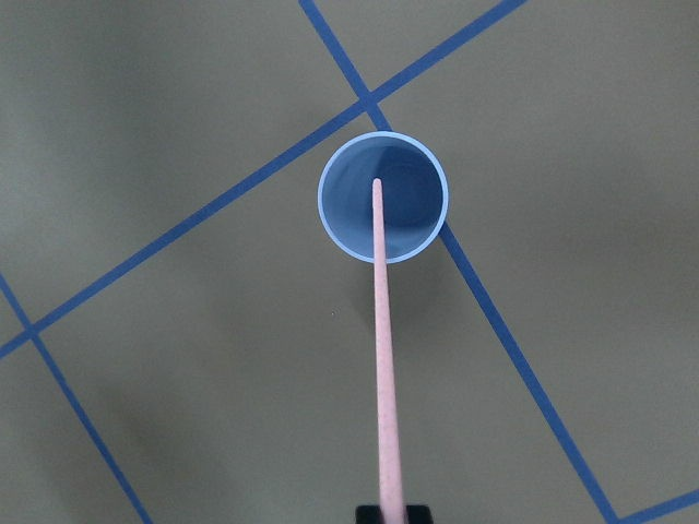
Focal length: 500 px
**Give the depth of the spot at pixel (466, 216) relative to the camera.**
39.7cm

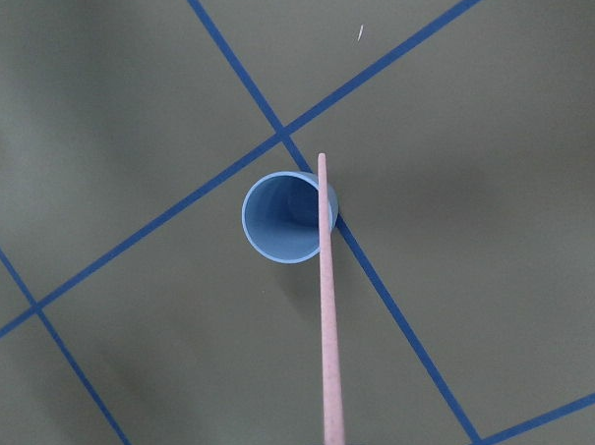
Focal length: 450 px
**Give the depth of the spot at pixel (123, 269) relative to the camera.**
55.5cm

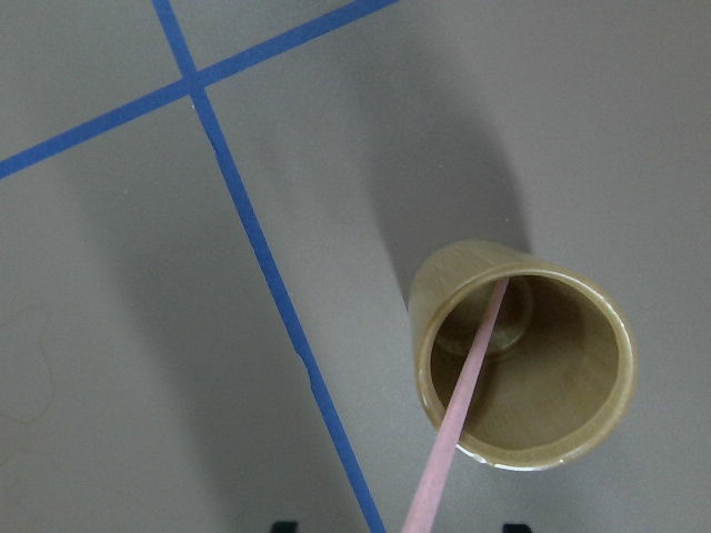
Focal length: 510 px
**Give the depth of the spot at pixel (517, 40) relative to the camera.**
29.9cm

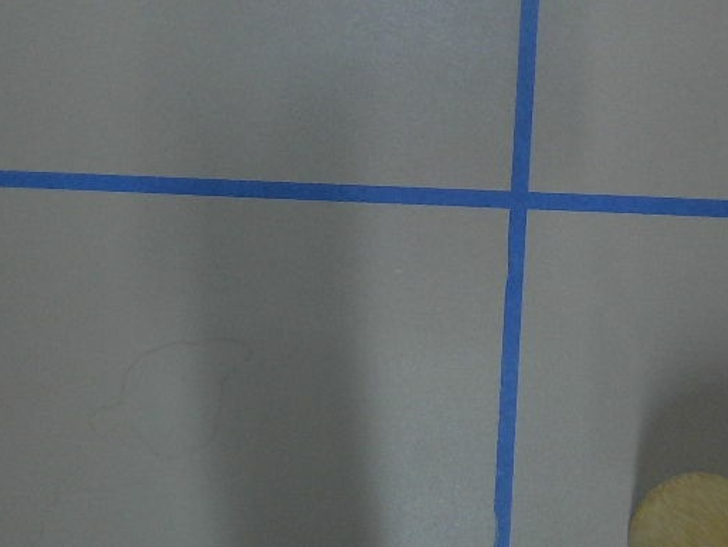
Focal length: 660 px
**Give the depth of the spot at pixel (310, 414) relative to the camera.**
38.9cm

